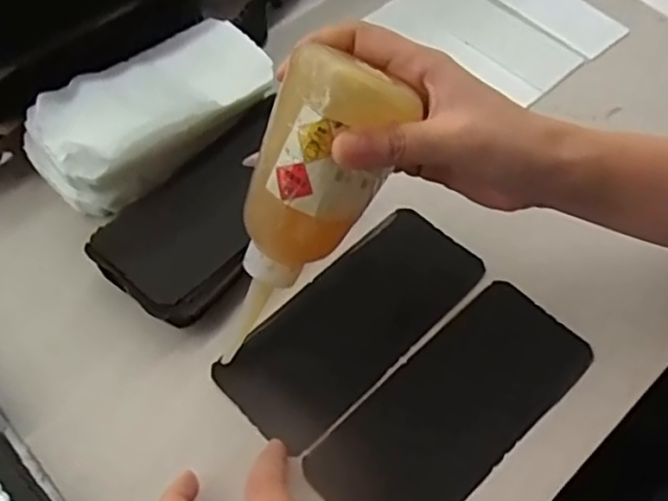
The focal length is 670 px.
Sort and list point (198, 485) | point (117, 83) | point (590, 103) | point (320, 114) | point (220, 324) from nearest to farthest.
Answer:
point (320, 114) < point (198, 485) < point (220, 324) < point (117, 83) < point (590, 103)

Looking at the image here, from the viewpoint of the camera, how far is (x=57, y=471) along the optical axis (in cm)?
33.9

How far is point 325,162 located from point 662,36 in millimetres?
362

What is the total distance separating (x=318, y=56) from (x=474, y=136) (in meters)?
0.080

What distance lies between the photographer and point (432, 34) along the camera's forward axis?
520 millimetres

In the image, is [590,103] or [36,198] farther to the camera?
[590,103]

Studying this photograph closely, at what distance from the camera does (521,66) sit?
501 millimetres

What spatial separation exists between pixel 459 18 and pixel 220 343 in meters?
0.325

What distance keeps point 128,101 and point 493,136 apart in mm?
223

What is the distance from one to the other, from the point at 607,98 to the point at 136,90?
1.080ft

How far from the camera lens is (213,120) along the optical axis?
417 mm

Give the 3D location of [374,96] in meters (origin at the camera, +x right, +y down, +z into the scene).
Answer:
(0.018, -0.068, 0.297)

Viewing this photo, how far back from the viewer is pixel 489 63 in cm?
50.6

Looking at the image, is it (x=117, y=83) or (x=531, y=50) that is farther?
(x=531, y=50)

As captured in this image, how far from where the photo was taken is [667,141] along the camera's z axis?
0.342 metres

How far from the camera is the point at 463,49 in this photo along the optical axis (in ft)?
1.690

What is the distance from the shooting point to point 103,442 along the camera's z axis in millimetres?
346

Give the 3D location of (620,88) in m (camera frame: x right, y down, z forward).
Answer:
(0.210, -0.119, 0.491)

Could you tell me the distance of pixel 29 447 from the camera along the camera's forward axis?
34.4 cm

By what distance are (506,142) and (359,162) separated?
0.071 m

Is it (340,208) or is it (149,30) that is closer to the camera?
(340,208)

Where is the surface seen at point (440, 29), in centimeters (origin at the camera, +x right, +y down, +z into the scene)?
(8.3, -17.2, 52.0)

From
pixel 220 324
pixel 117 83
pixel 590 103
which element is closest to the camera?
pixel 220 324
